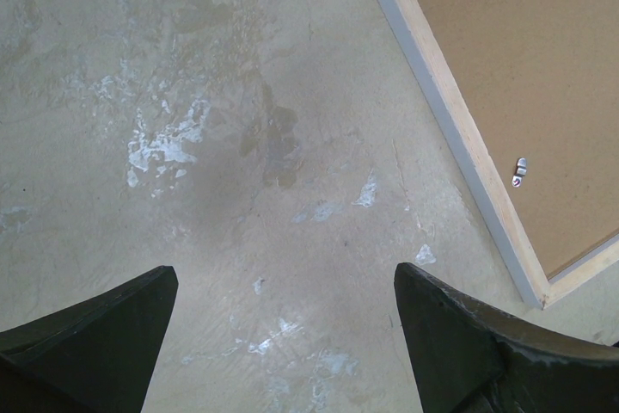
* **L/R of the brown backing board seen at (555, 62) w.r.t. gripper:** right
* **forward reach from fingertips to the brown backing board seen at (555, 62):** 202 millimetres
